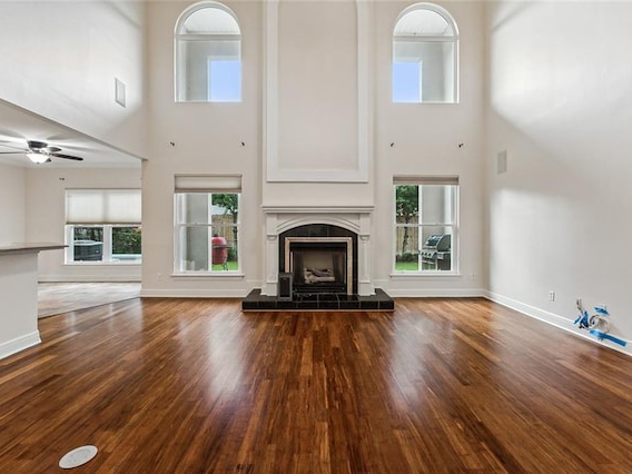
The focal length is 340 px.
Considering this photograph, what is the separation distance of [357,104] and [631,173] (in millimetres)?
3666

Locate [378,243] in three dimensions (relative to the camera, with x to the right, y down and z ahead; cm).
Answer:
(108, 10, 585)

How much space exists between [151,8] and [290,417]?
265 inches

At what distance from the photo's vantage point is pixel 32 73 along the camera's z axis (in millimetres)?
3415

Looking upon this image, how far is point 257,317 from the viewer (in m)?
4.55

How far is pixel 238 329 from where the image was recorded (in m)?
3.95

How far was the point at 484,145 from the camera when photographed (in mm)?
5821

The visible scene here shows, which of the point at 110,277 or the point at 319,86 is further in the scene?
the point at 110,277

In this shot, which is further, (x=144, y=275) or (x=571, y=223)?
(x=144, y=275)

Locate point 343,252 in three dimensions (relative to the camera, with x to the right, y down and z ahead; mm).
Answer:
(447, 244, 5557)

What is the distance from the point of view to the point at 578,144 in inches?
148

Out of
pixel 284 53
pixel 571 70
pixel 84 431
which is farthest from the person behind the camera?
pixel 284 53

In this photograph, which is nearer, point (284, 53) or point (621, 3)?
point (621, 3)

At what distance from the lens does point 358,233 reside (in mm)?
5478

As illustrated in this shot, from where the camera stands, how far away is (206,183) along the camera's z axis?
587 centimetres

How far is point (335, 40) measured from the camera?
560 centimetres

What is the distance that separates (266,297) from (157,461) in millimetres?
3514

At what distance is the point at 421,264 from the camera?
19.7 ft

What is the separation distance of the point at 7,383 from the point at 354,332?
3041mm

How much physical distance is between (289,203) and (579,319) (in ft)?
13.0

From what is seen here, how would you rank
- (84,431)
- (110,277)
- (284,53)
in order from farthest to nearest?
1. (110,277)
2. (284,53)
3. (84,431)

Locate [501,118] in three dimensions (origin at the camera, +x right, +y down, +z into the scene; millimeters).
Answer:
(2896, -1852, 5313)

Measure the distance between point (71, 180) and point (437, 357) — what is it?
824 centimetres
